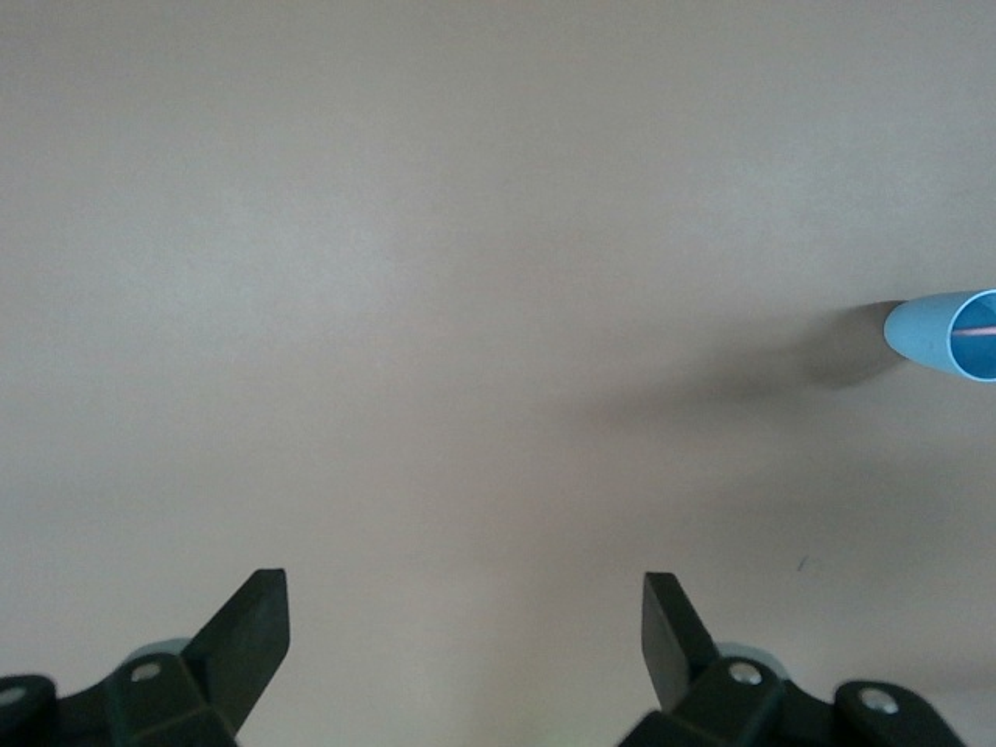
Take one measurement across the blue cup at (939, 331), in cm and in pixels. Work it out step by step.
Real span: about 6.7 cm
Opposite edges: (939, 294), (939, 369)
Span in the image = 369 - 294 = 75 px
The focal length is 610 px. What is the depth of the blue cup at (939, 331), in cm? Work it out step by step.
Distance from the camera = focal length * real span / span in the image = 610 * 6.7 / 75 = 54.5 cm
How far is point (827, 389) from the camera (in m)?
0.615
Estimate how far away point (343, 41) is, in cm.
55.9
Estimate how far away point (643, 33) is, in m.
0.561
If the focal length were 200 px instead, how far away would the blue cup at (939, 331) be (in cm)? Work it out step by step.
Distance from the camera = focal length * real span / span in the image = 200 * 6.7 / 75 = 17.9 cm
